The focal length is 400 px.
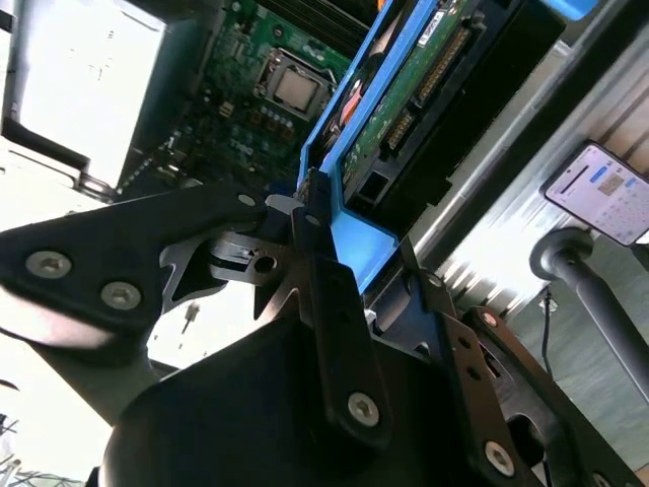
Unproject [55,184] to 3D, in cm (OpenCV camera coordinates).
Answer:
(-19.9, -4.2, 29.4)

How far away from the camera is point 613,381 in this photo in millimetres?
1940

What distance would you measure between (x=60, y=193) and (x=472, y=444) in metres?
0.327

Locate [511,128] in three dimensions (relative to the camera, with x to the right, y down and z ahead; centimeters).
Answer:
(13.0, -7.8, 27.6)

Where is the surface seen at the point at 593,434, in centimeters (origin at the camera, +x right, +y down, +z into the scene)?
(6.0, 4.3, 8.8)

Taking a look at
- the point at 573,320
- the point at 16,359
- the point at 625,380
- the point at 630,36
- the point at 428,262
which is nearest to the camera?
the point at 16,359

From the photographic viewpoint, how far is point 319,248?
0.347 ft

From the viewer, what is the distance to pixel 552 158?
464mm

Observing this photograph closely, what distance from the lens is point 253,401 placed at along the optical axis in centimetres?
6.4

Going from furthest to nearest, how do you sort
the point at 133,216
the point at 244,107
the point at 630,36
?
the point at 244,107 → the point at 630,36 → the point at 133,216

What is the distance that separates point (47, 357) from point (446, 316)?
3.37 inches

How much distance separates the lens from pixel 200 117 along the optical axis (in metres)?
0.421

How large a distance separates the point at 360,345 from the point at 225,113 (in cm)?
38.3

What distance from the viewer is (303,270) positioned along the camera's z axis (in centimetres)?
9.2

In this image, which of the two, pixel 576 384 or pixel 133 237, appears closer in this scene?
pixel 133 237

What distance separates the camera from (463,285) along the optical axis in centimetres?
56.2

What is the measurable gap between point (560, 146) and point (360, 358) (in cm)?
48.3

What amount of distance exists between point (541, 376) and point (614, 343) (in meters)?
0.466

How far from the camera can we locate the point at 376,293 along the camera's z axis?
0.138 m

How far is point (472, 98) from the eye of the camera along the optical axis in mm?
113

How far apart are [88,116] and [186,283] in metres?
0.246

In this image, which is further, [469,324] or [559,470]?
[469,324]

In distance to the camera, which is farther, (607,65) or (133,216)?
(607,65)
